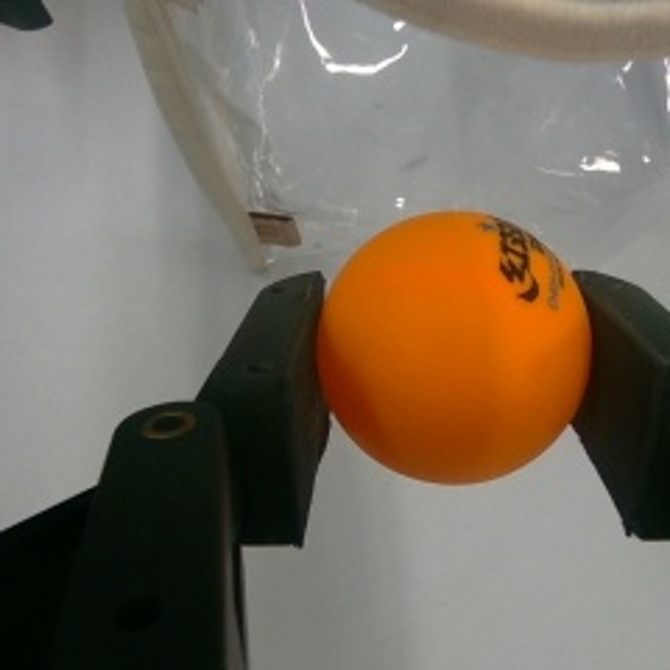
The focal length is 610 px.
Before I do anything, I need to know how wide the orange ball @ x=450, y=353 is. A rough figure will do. 4 cm
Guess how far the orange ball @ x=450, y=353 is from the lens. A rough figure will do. 8 cm
